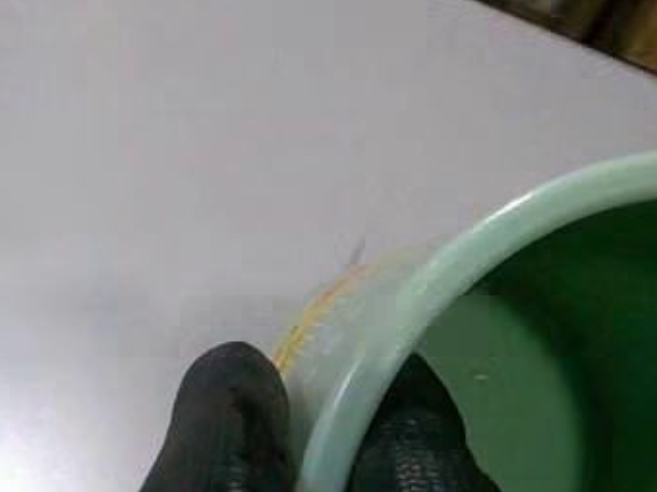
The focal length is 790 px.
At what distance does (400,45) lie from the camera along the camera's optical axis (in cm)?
41.2

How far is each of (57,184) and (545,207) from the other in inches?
8.75

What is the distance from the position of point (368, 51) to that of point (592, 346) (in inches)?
11.00

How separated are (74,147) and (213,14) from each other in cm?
12.6

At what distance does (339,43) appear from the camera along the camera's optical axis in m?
0.395

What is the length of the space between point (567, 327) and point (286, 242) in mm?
151

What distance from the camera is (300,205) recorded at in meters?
0.300

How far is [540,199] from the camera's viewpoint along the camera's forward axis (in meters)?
0.078

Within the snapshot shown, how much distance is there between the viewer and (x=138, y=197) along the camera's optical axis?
276 mm

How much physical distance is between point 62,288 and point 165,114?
10.2 cm

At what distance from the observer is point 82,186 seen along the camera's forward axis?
0.890ft

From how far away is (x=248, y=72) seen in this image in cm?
35.4

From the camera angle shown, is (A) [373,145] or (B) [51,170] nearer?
(B) [51,170]

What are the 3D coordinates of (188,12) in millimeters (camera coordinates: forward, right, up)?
(375, -66, 108)

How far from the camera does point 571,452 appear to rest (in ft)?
0.484

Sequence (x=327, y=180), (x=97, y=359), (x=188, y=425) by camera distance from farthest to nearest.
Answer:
(x=327, y=180) > (x=97, y=359) > (x=188, y=425)

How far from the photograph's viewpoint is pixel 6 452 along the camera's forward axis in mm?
194

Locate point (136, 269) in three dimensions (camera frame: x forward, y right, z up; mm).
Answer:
(252, -63, -8)

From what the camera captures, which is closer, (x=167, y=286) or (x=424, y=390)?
(x=424, y=390)

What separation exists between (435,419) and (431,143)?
293 mm

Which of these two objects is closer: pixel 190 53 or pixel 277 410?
pixel 277 410

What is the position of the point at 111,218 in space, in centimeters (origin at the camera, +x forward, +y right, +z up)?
(26.5, -7.4, 0.9)

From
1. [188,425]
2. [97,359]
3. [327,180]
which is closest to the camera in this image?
[188,425]
